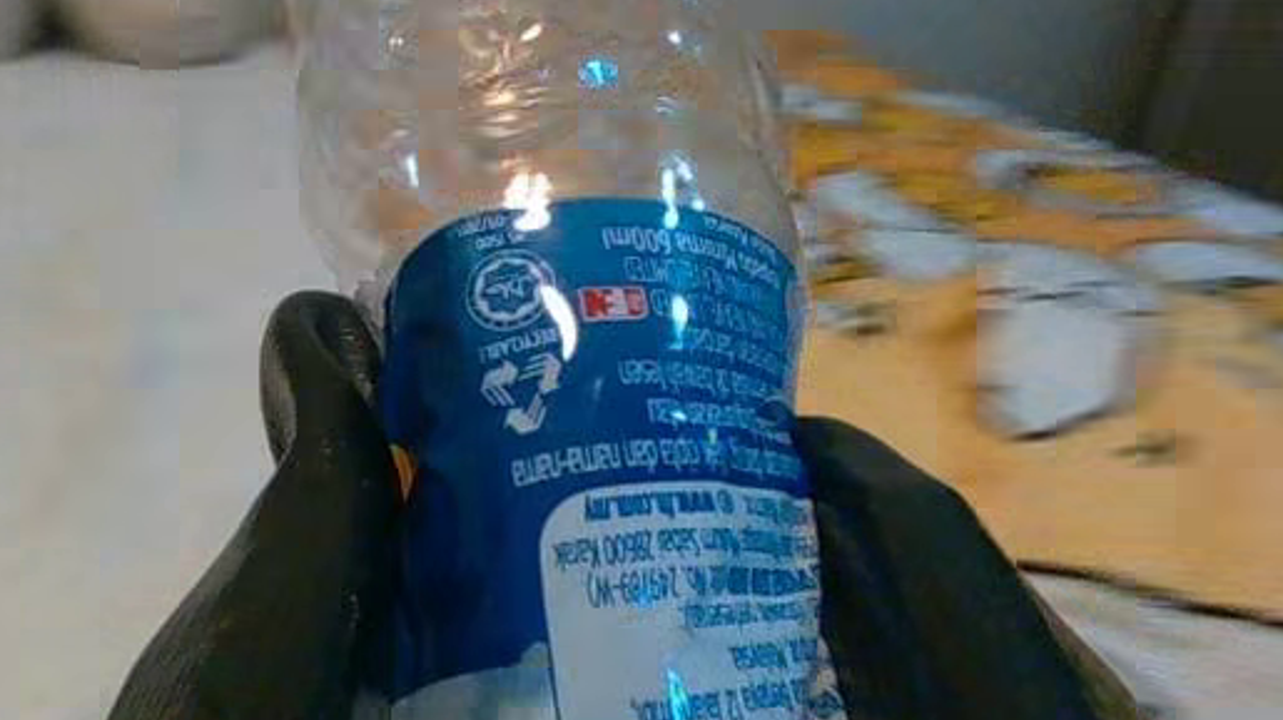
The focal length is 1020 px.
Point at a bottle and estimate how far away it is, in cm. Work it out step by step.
Position in the image: (544, 163)
Endpoints: (388, 363), (800, 324)
Apparent span = √((800 - 388)² + (363 - 324)²) = 414 px
Physical span ≈ 3.8 cm
Distance from the camera = focal length × physical span / apparent span = 1020 × 3.8 / 414 = 9.4 cm
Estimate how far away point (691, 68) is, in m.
0.11
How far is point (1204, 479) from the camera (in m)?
0.42
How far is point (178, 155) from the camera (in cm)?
83.3
